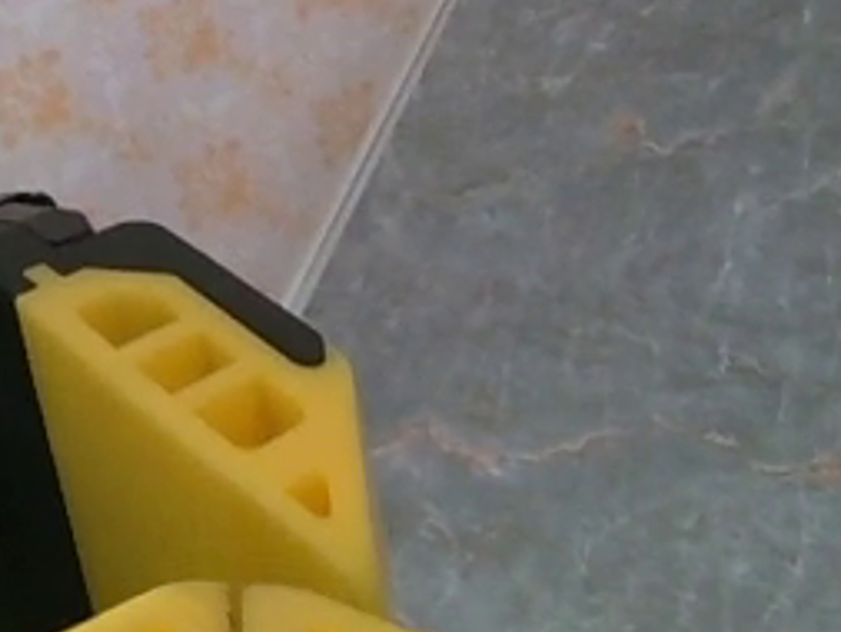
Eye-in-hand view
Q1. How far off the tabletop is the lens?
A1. It's 0.347 meters up.

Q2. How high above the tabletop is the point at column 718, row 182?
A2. It's 0.000 meters up.

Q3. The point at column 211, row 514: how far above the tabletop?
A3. Its height is 0.278 meters.

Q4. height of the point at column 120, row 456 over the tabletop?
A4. Its height is 0.283 meters.

